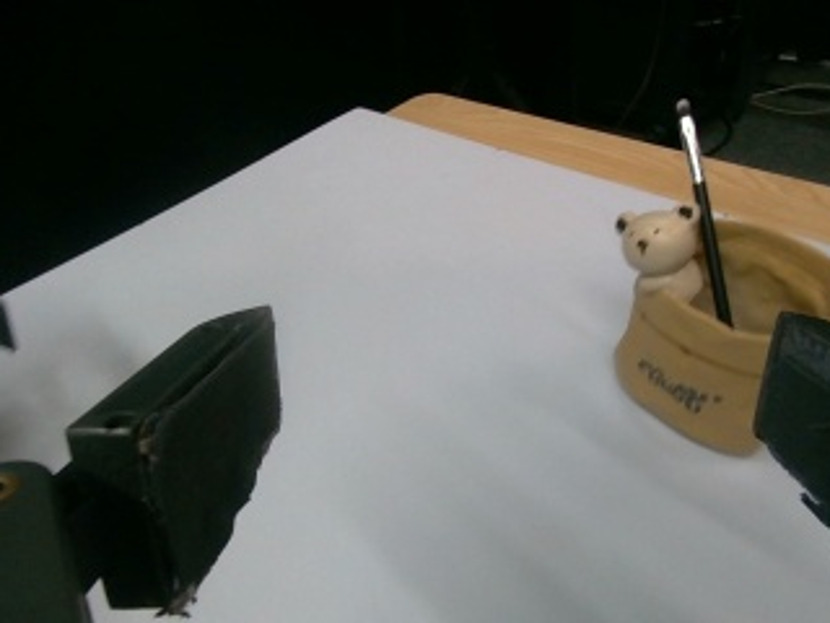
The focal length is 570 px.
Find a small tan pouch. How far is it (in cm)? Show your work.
Position in the image: (688, 362)
Endpoints: (664, 421), (786, 237)
Apparent size = √((786 − 664)² + (421 − 237)²) = 221 px
Real size ≈ 9.5 cm
Depth = focal length × real size / apparent size = 570 × 9.5 / 221 = 24.5 cm
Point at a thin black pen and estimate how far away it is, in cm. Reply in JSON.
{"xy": [714, 266], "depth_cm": 22.0}
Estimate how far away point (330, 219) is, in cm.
44.6
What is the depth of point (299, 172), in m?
0.513
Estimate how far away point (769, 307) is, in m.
0.255
